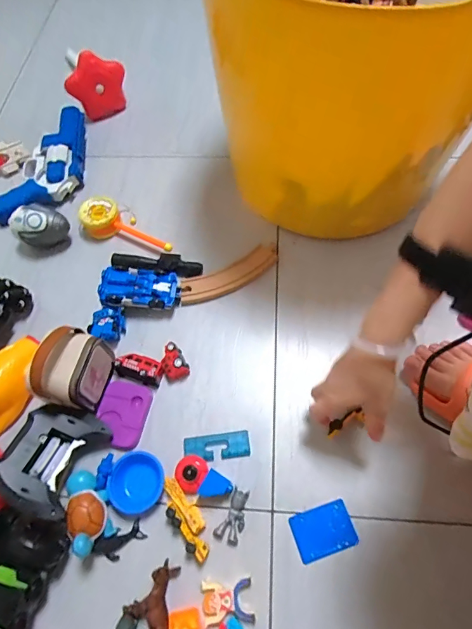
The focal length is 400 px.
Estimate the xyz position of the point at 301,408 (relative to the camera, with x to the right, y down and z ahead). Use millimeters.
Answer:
(87, 124, 526)

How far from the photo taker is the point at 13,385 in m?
0.525

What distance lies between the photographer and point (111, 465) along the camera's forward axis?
496 millimetres

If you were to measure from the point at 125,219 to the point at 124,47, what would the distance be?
2.137ft

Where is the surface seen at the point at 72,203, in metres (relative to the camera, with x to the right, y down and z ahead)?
(-0.298, -0.202, 0.720)

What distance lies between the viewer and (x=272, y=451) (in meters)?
0.506

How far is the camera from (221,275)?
61.6 centimetres

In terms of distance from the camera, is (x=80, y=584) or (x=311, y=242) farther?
(x=311, y=242)

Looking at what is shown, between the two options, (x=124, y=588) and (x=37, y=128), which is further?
(x=37, y=128)

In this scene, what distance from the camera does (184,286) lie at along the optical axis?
0.611 meters

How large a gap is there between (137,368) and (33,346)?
152 mm

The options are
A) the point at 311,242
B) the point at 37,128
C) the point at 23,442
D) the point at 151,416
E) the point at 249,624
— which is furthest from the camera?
the point at 37,128

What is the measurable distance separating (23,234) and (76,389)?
0.302 metres

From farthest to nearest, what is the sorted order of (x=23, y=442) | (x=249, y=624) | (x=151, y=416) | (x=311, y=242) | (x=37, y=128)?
(x=37, y=128) → (x=311, y=242) → (x=151, y=416) → (x=23, y=442) → (x=249, y=624)

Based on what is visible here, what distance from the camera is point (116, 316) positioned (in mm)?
582

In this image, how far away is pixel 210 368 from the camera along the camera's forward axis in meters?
0.561

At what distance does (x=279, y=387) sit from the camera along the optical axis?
1.773 ft

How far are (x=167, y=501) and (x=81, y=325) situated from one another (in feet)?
0.958

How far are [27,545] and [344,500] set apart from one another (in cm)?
35.7

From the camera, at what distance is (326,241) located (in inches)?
25.66

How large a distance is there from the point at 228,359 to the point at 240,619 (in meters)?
0.296

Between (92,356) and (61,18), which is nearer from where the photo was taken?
(92,356)

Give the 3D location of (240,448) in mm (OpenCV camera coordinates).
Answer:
(6, 171, 505)
